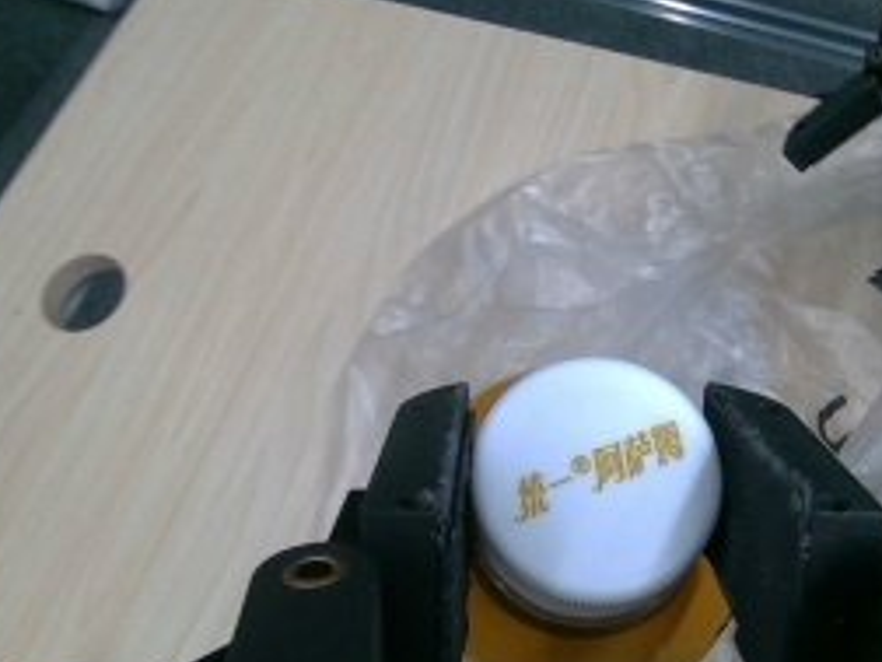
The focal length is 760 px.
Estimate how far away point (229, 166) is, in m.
0.455
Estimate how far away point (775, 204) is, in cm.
38.8
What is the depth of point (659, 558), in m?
0.088
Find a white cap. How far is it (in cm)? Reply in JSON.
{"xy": [596, 481], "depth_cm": 9.0}
